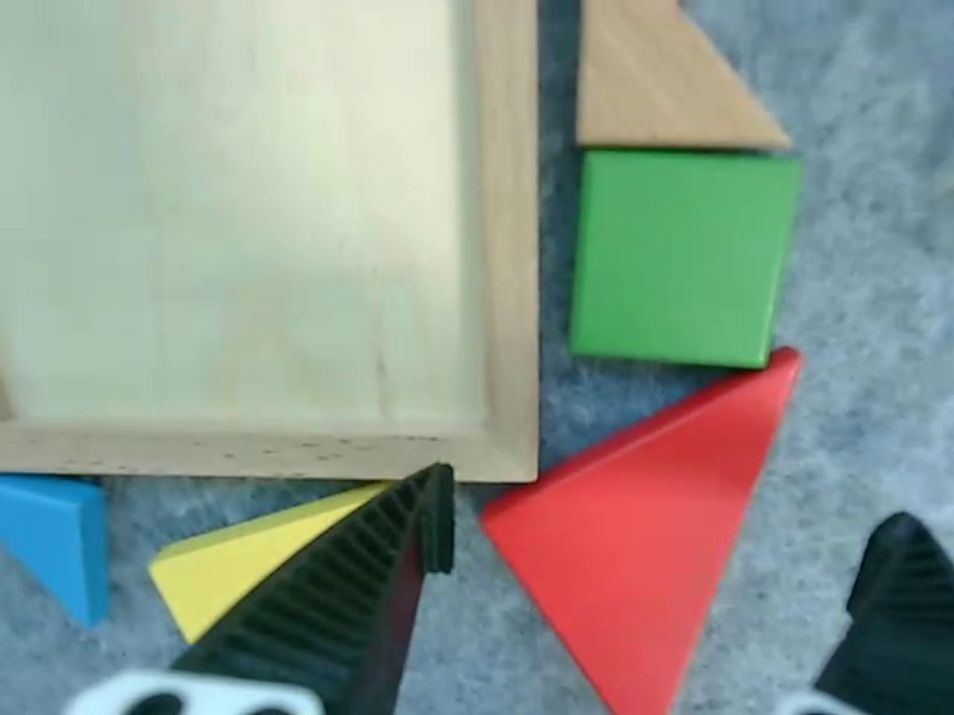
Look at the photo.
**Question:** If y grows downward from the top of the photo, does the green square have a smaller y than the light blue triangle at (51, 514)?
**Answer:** Yes.

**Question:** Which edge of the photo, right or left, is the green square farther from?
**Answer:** Left.

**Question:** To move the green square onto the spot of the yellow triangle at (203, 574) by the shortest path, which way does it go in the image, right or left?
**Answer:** Left.

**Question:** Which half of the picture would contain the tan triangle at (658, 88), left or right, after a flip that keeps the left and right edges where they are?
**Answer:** Right.

